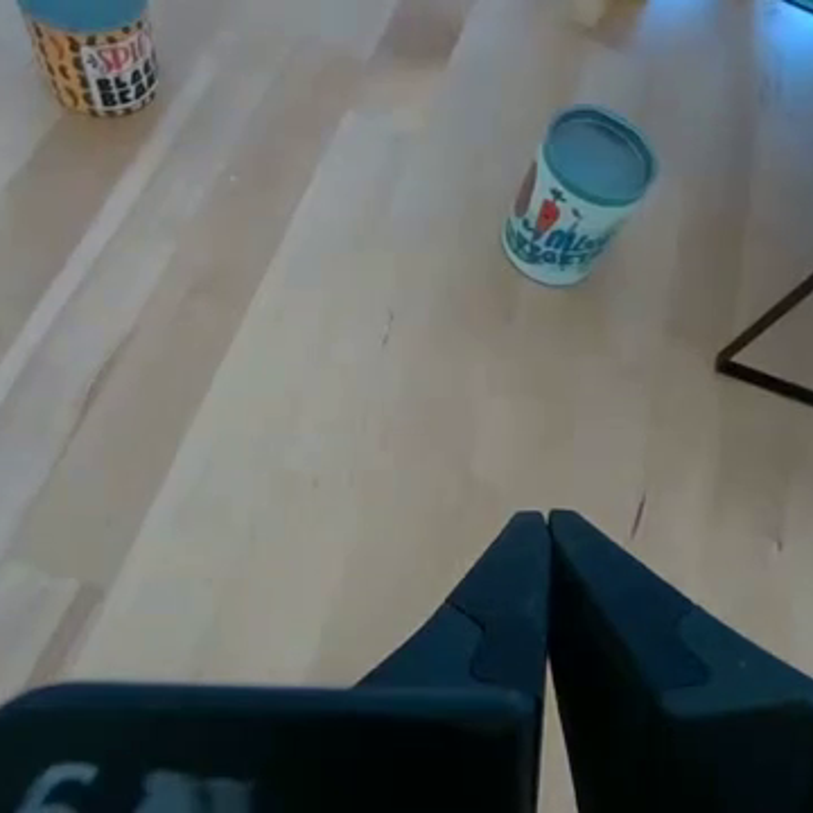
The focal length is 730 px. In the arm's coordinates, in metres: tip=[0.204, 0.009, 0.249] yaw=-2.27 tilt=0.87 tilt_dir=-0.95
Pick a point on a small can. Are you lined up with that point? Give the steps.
Small can: pixel (592, 170)
Where the gripper would land if lowered vertically: (334, 712)
Offset right in the image ≈ 0.102 m
Offset up in the image ≈ 0.265 m
Image right, in the arm's axes = (cos(yaw), sin(yaw)) = (cos(-2.27), sin(-2.27)) = (-0.644, -0.765)
Image up, in the arm's axes = (-sin(yaw), cos(yaw)) = (0.765, -0.644)
Move = offset right × image right + offset up × image up = 0.102 × (-0.644, -0.765) + 0.265 × (0.765, -0.644) = (0.137, -0.249) m
Goal = tip + move = (0.204, 0.009) + (0.137, -0.249) = (0.341, -0.240) m
Distance to move = √(0.137² + (-0.249)²) = 0.284 m
Lined up (within 0.02 m)? 0.284 ≥ 0.02, so no
